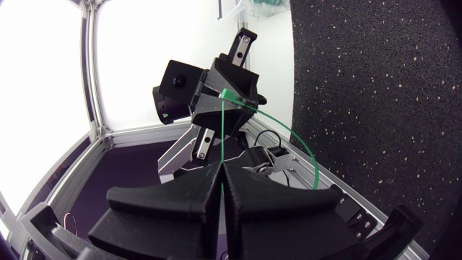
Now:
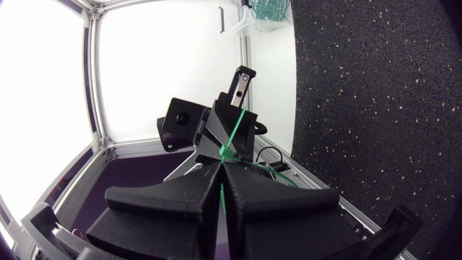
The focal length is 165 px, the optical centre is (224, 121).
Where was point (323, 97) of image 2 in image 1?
[321, 78]
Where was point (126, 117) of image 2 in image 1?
[124, 105]
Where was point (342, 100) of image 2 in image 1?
[340, 80]
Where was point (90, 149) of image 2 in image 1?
[87, 138]
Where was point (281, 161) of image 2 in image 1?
[279, 146]
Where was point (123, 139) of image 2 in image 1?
[120, 127]
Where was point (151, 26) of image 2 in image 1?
[148, 14]
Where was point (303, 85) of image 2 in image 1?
[301, 68]
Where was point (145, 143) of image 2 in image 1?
[143, 131]
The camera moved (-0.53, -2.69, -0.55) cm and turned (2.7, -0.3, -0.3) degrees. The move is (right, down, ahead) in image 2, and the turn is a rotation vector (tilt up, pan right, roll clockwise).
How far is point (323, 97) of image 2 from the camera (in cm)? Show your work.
Same point in image 1: (321, 78)
Lens distortion: too large to triangulate
Estimated depth ≈ 34.4 cm
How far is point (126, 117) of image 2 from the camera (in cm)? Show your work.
Same point in image 1: (124, 105)
Lens distortion: too large to triangulate
Estimated depth ≈ 69.6 cm
